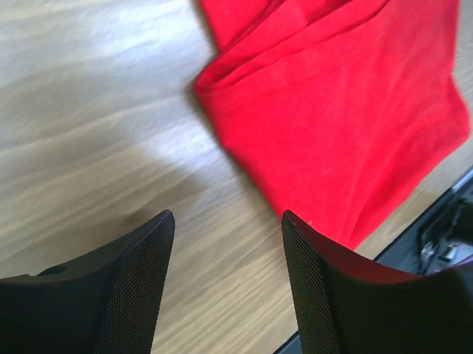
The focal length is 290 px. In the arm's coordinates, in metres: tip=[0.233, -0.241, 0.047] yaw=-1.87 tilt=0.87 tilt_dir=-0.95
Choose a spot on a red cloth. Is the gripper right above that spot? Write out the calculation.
Red cloth: pixel (330, 96)
Going straight down, the gripper lands at: (195, 201)
Offset right in the image ≈ 0.101 m
Offset up in the image ≈ 0.064 m
Image right, in the arm's axes = (cos(yaw), sin(yaw)) = (cos(-1.87), sin(-1.87)) = (-0.295, -0.956)
Image up, in the arm's axes = (-sin(yaw), cos(yaw)) = (0.956, -0.295)
Move = offset right × image right + offset up × image up = 0.101 × (-0.295, -0.956) + 0.064 × (0.956, -0.295) = (0.031, -0.115) m
Goal = tip + move = (0.233, -0.241) + (0.031, -0.115) = (0.264, -0.356) m
Distance to move = √(0.031² + (-0.115)²) = 0.119 m
Lined up (within 0.02 m)? 0.119 ≥ 0.02, so no
